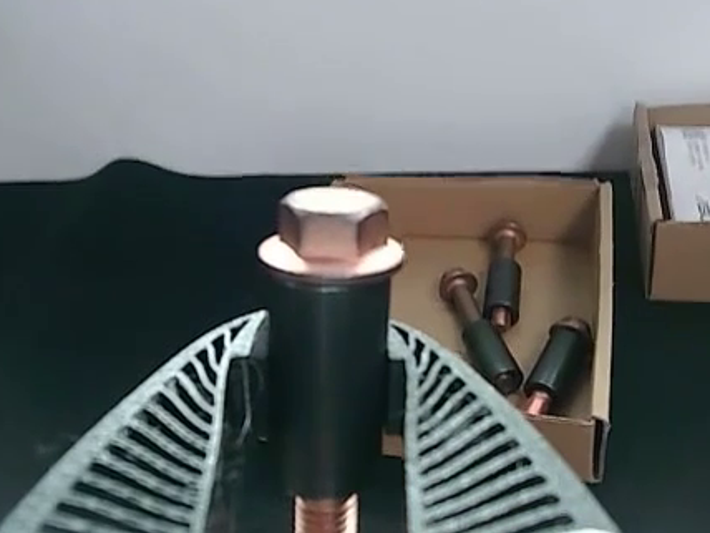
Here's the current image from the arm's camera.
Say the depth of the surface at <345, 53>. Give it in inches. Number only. 18.0
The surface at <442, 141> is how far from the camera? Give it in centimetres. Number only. 48.1
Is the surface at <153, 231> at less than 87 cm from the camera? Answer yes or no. Yes.
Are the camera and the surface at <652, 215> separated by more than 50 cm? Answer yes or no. No.
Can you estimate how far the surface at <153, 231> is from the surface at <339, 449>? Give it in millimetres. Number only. 395
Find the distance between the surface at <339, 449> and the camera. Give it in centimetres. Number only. 12.5
